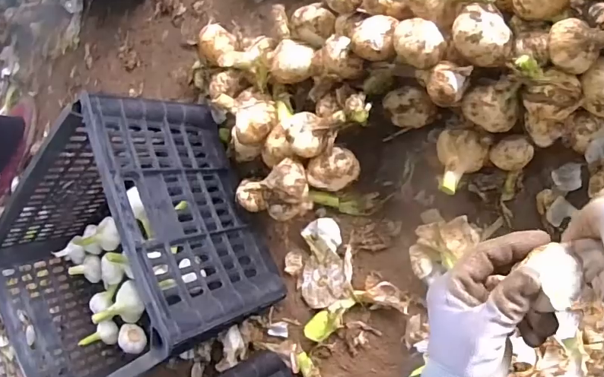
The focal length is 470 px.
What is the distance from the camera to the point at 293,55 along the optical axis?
54.2 cm

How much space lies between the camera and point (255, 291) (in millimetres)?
561

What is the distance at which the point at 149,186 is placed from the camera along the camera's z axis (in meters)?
0.51

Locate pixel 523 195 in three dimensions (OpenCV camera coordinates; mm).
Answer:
(239, 6, 470)

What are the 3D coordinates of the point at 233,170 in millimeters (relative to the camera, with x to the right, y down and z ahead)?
(-96, -26, 652)

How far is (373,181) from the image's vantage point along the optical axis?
0.56 m

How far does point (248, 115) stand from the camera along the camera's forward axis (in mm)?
548

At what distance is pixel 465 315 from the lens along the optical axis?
27.9cm

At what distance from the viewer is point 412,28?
0.41 m

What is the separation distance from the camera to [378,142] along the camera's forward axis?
557mm

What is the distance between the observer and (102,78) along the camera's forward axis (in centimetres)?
83.6
